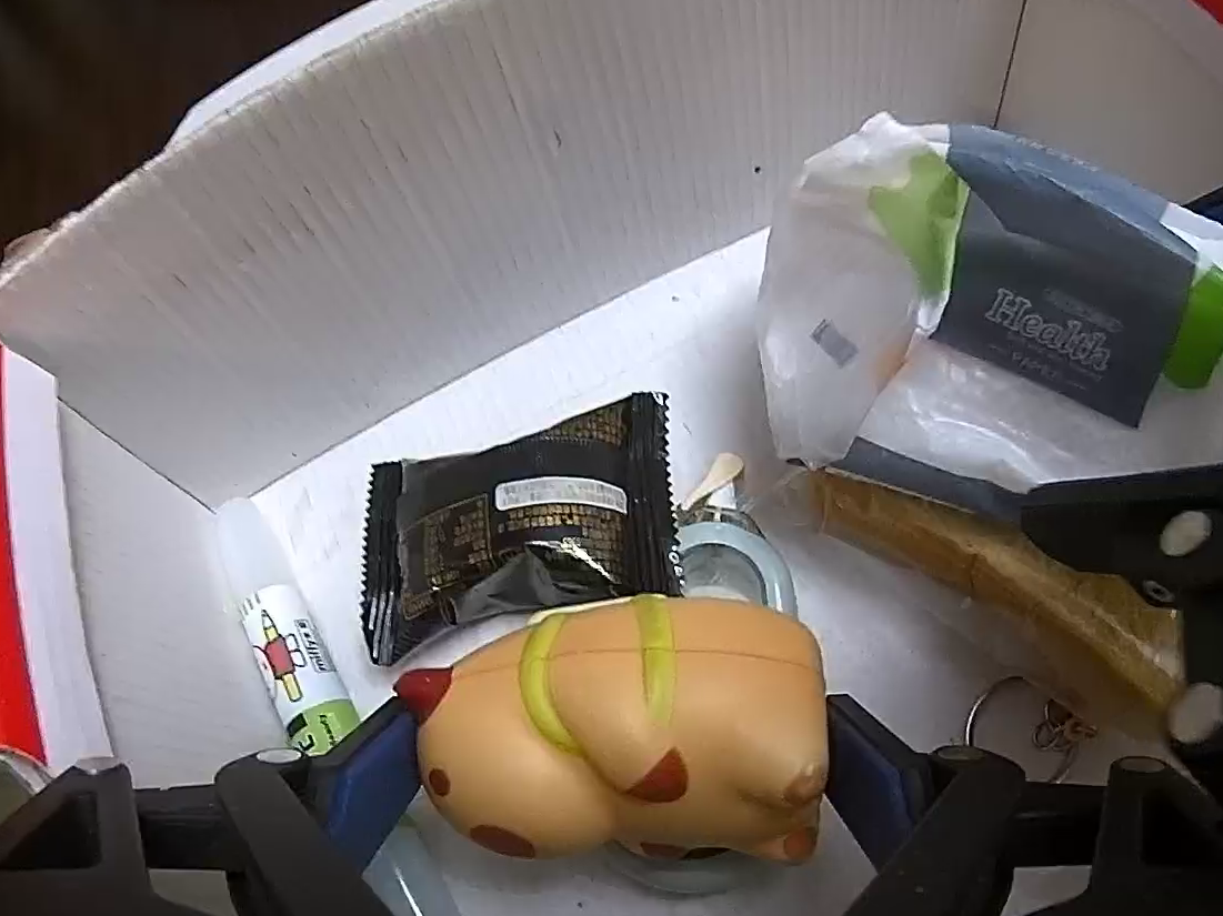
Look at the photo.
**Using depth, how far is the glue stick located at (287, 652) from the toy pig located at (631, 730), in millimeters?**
Approximately 107 millimeters.

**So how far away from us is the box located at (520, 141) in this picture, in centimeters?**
I'd say 17.0 centimeters.

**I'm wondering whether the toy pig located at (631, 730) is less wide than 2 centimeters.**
Nope

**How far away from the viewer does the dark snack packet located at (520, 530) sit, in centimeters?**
Depth: 17.6 centimeters.

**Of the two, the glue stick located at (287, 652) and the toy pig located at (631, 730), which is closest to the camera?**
The toy pig is the nearer one.

